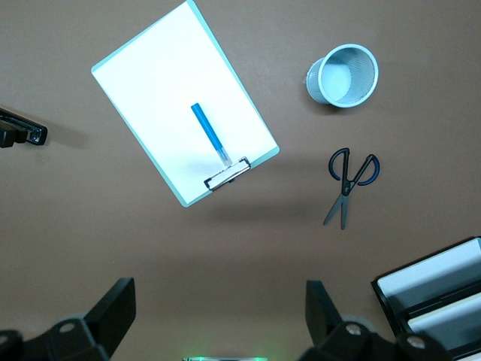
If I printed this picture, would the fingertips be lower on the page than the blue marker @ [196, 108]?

yes

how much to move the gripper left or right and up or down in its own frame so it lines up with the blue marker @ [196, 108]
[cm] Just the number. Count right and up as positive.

-6.8, 14.9

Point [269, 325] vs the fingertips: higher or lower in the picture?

lower

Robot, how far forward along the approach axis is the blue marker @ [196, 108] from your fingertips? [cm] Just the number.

38.0

